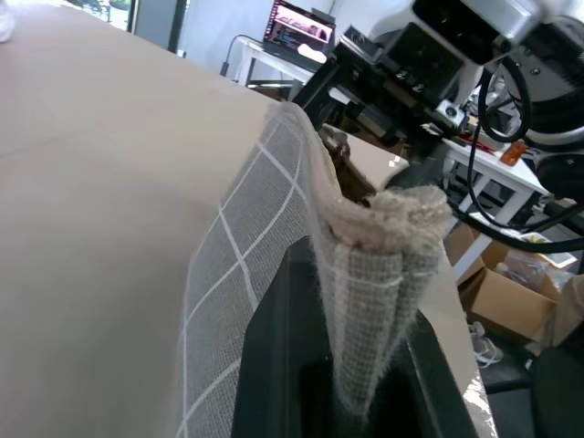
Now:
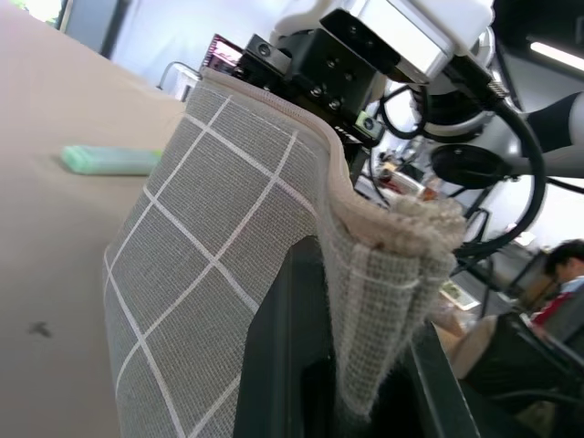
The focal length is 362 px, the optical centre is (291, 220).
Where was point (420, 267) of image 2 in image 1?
on the gripper
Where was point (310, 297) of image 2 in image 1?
on the gripper
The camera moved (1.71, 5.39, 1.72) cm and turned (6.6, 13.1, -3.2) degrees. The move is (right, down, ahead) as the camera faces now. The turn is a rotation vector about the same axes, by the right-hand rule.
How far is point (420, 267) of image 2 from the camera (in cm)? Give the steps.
In image 1: it moves with the camera, so can't triangulate
Estimated depth ≈ 5.7 cm
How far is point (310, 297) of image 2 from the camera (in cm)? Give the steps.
In image 1: it moves with the camera, so can't triangulate
Estimated depth ≈ 6.5 cm
